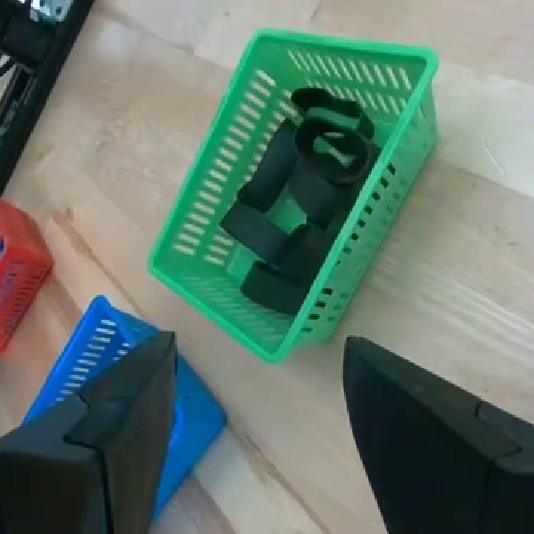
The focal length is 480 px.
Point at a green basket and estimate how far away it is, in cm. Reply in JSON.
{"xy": [373, 73], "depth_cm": 23.4}
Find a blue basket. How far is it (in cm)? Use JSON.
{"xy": [198, 424], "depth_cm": 26.7}
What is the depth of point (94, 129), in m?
0.47
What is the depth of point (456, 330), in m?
0.22
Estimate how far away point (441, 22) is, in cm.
25.8
